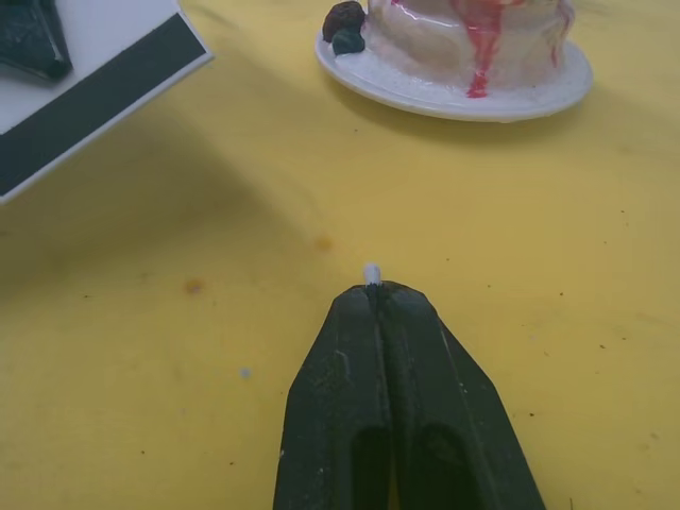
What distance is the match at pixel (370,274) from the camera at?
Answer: approx. 11.0 cm
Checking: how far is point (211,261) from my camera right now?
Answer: approx. 11.2 cm
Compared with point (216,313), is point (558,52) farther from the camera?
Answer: yes
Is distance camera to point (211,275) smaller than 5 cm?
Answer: no
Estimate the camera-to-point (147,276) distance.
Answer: approx. 10.8 cm
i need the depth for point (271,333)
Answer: approx. 9.9 cm
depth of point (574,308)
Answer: approx. 10.8 cm
